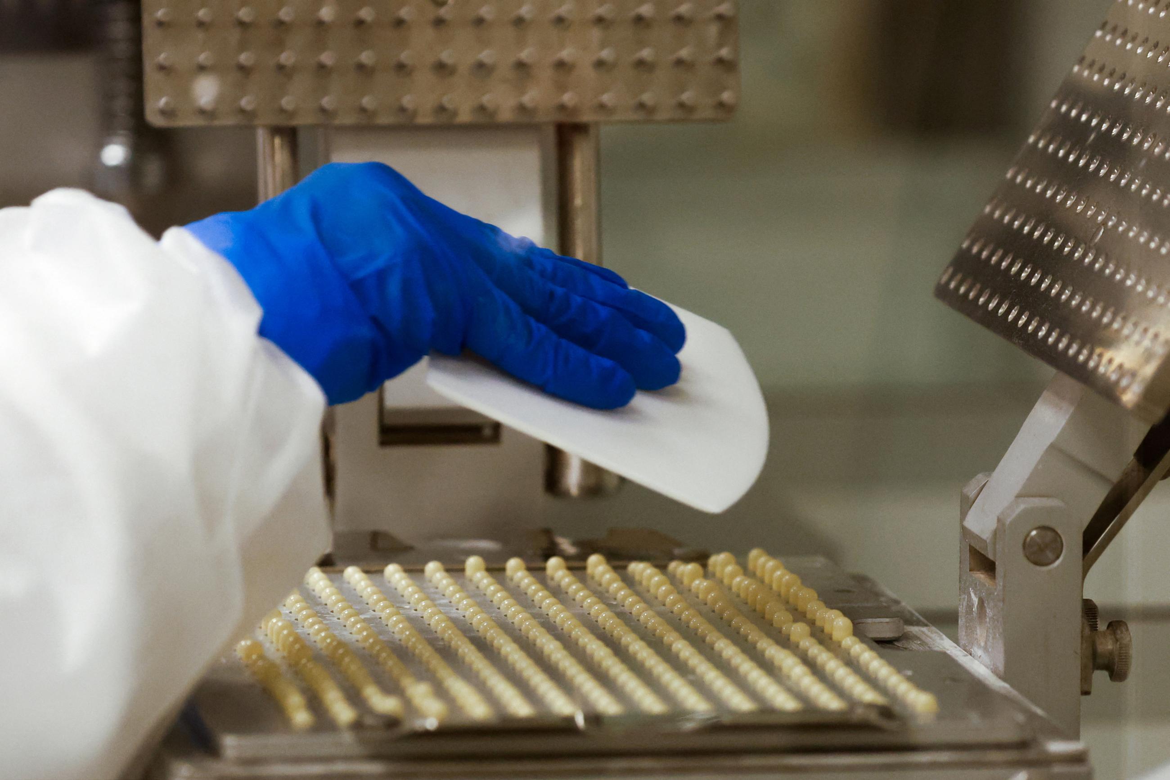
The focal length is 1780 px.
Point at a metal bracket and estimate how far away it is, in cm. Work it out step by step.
Position in the image: (1026, 605)
Endpoints: (987, 474), (1068, 732)
Apparent span = sqrt((1068 - 987)^2 + (732 - 474)^2) = 270 px
True span: about 9.6 cm
Depth = focal length * true span / apparent span = 1780 * 9.6 / 270 = 63.3 cm
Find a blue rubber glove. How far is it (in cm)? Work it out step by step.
Position in the image: (433, 293)
Endpoints: (187, 226), (675, 353)
Apparent span = sqrt((675 - 187)^2 + (353 - 226)^2) = 504 px
True span: about 18.0 cm
Depth = focal length * true span / apparent span = 1780 * 18.0 / 504 = 63.6 cm
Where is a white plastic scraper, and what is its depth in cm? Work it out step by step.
Position in the image: (650, 429)
Endpoints: (432, 387), (767, 436)
Apparent span = sqrt((767 - 432)^2 + (436 - 387)^2) = 339 px
True span: about 11.8 cm
Depth = focal length * true span / apparent span = 1780 * 11.8 / 339 = 62.0 cm
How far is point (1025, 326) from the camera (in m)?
0.66
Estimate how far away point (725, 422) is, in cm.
63.9
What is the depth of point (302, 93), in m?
0.83
